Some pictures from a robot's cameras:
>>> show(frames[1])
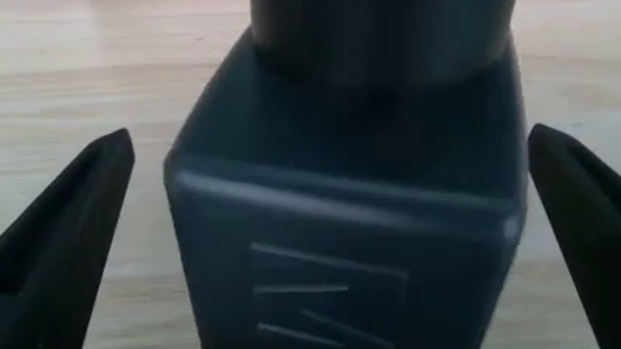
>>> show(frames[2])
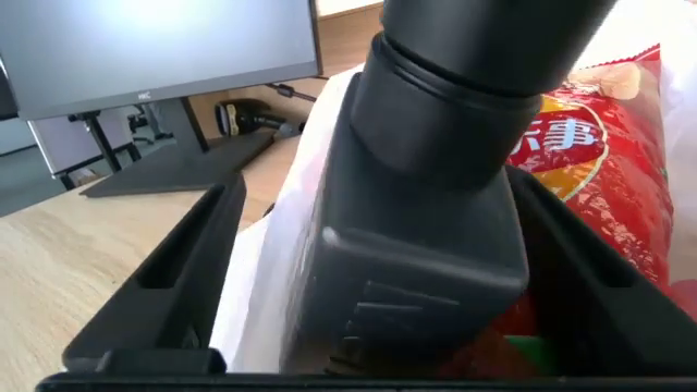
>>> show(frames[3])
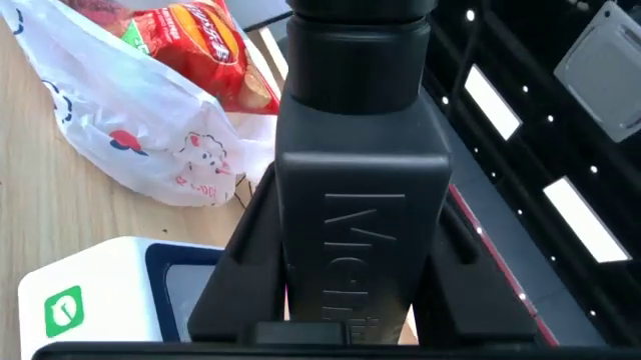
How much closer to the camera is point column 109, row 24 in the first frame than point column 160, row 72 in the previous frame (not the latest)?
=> 16.5 centimetres.
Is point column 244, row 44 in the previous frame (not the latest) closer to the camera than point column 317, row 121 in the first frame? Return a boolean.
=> False
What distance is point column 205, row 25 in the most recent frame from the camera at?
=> 31.7 centimetres.
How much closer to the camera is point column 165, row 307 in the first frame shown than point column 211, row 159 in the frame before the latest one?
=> 35.7 centimetres.
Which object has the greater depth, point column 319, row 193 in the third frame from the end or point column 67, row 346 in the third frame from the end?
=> Point column 67, row 346 in the third frame from the end.
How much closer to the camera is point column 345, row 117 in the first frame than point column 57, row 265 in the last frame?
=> 9.0 centimetres.
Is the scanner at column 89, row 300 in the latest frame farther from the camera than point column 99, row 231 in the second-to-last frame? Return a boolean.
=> False
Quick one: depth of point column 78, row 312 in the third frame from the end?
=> 8.5 centimetres.
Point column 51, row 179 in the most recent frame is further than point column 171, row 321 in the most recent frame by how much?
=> 5.7 centimetres.
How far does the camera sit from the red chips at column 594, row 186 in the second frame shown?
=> 11.4 centimetres.
